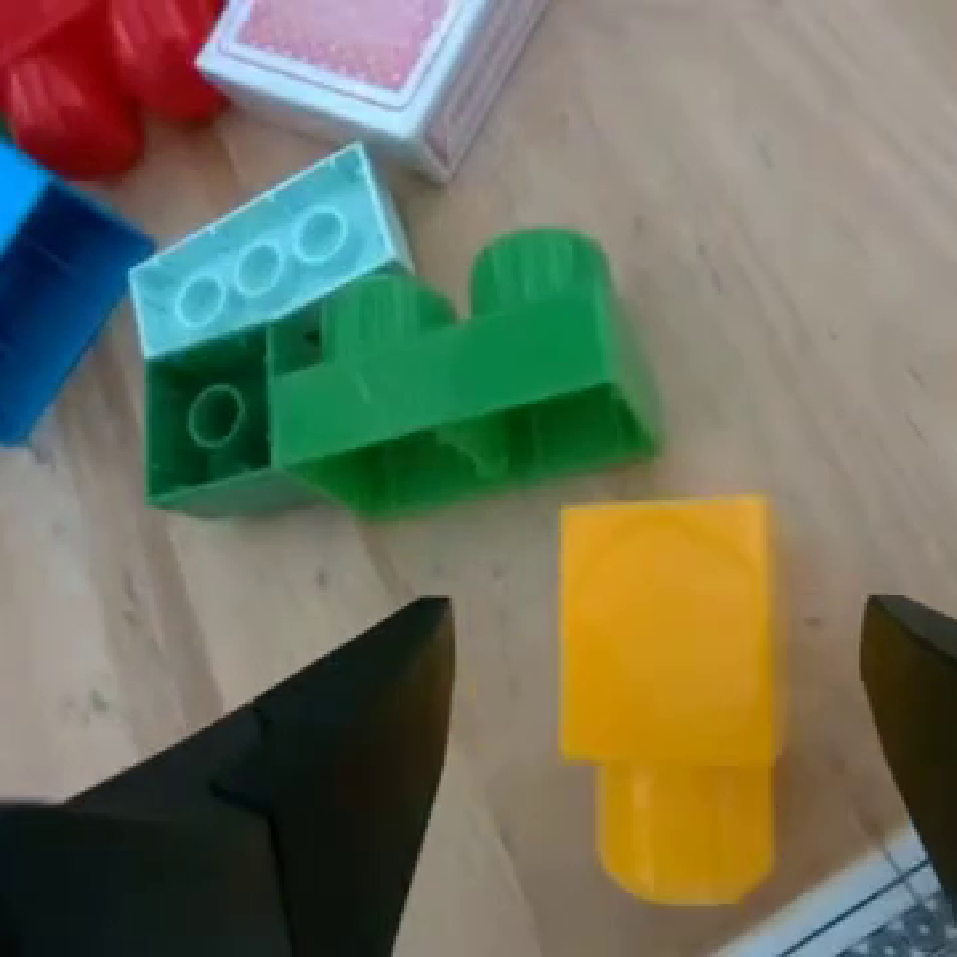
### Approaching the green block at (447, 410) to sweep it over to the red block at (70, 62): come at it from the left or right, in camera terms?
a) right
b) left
a

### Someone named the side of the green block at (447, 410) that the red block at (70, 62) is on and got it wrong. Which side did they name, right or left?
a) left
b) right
b

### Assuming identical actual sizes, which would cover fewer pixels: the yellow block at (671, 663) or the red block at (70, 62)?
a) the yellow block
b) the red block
b

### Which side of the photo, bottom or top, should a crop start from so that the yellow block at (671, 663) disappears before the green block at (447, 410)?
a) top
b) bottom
b

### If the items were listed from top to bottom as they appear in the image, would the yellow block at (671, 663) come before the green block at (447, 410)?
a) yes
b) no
b

